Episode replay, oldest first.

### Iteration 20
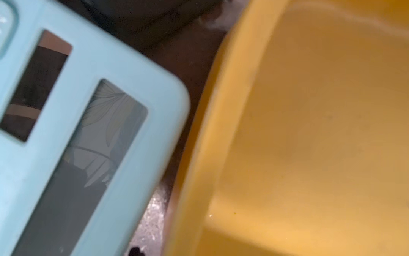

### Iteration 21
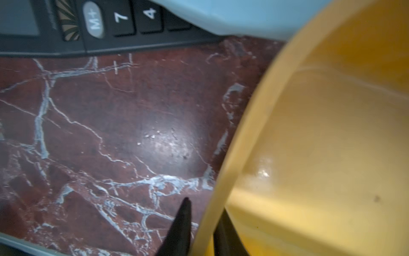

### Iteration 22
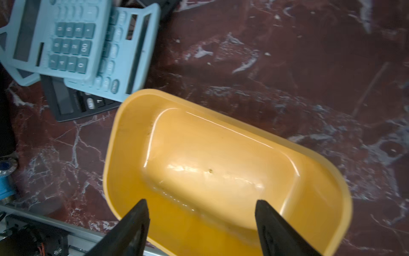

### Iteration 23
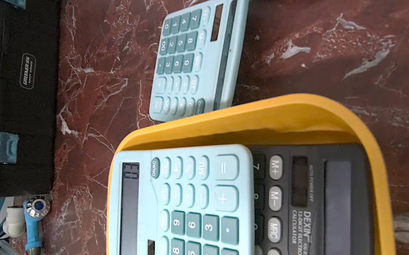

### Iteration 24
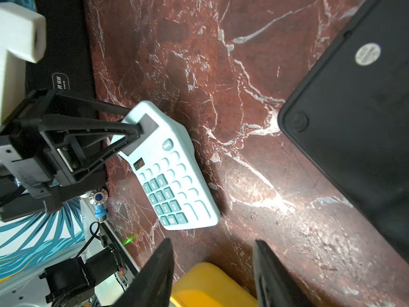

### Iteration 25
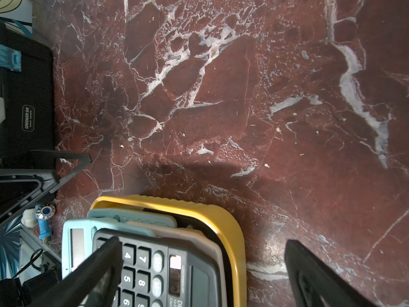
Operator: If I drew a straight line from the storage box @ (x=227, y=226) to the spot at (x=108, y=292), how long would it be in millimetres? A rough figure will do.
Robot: 118 mm.
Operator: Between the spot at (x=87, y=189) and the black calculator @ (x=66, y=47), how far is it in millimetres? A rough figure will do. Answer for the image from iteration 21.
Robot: 128 mm.
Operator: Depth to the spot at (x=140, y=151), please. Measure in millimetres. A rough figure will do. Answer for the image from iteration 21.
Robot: 129 mm.
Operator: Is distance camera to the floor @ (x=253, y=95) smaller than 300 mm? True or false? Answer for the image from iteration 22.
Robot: True.
